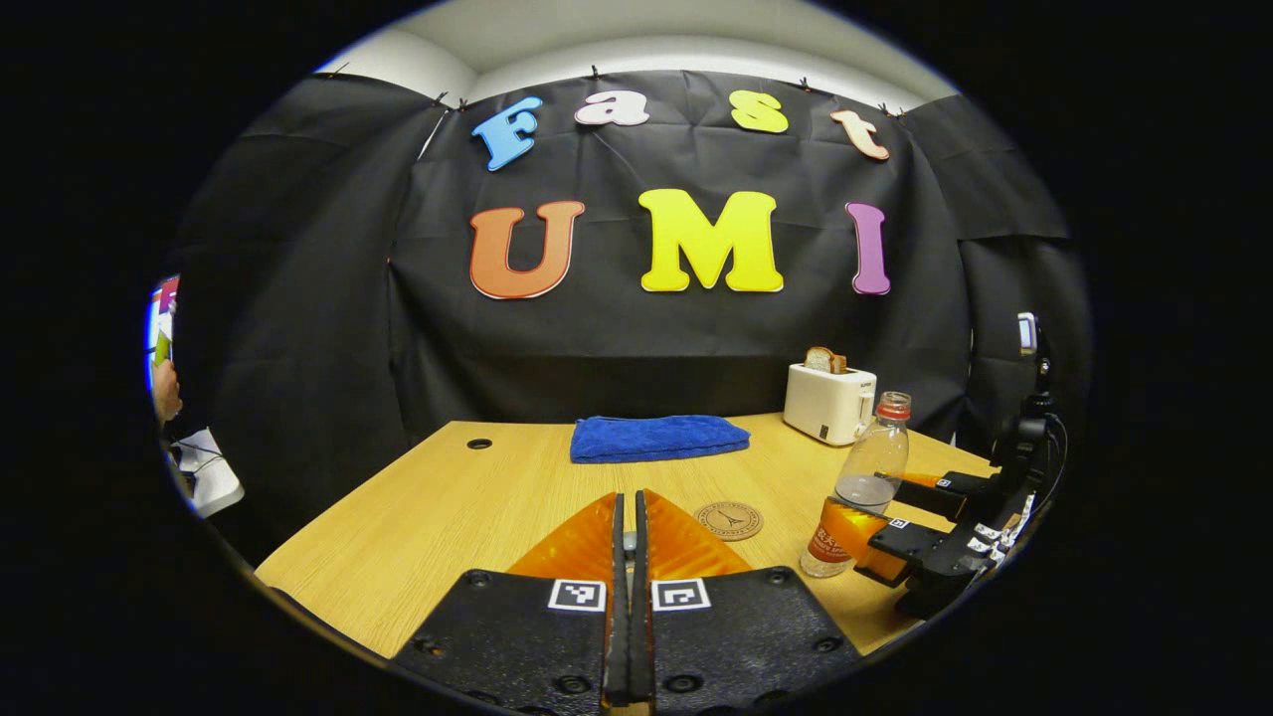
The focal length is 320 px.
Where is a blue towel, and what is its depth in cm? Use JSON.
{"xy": [682, 436], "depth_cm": 58.1}
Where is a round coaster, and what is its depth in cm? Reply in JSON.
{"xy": [731, 518], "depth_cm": 35.2}
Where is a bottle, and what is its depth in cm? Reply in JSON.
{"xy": [881, 448], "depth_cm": 17.6}
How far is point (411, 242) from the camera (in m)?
0.667
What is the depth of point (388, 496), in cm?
33.0
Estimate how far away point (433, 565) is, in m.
0.222
